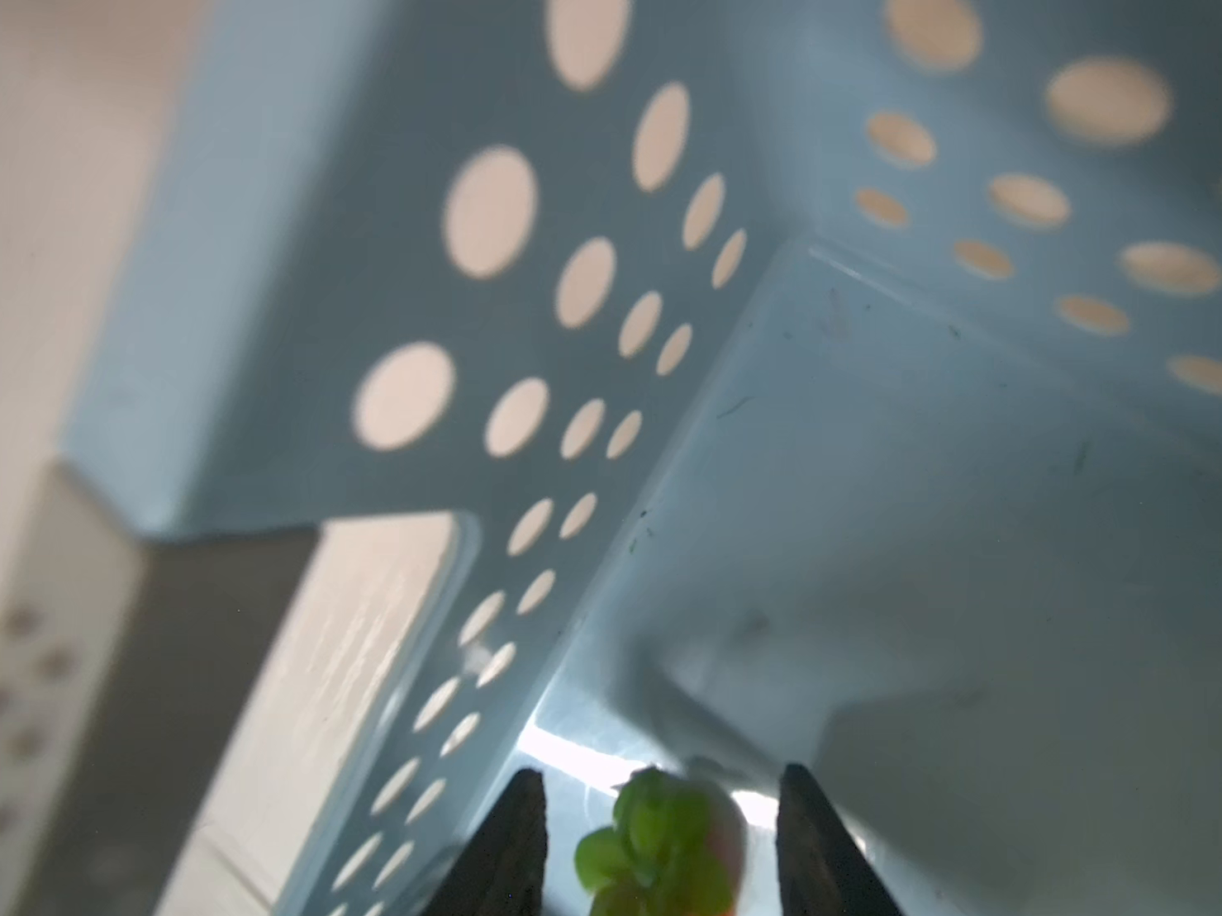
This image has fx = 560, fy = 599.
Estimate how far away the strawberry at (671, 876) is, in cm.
10.4
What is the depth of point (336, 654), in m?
0.133
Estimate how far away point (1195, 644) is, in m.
0.085
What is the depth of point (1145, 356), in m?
0.074
